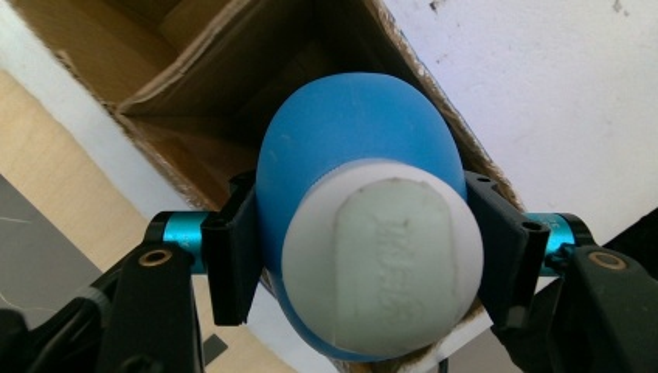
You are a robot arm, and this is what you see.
So how far away from us is the bottle at (342,146) in this picture in cm? Return JSON. Answer: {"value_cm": 8.0}
In the actual world, the bottle at (342,146) is how far from the point at (273,97) in cm? Return JSON. Answer: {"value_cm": 21.4}
Q: distance between the point at (601,232) and the point at (441,266) in cm? Return JSON. Answer: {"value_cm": 32.6}
How far off is the point at (155,92) from whoever took this picture in cm? Return JSON. Answer: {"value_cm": 12.0}
I'm wondering how far the point at (609,145) is from the point at (253,257). I need it in cm. Return JSON. Answer: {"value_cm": 32.9}
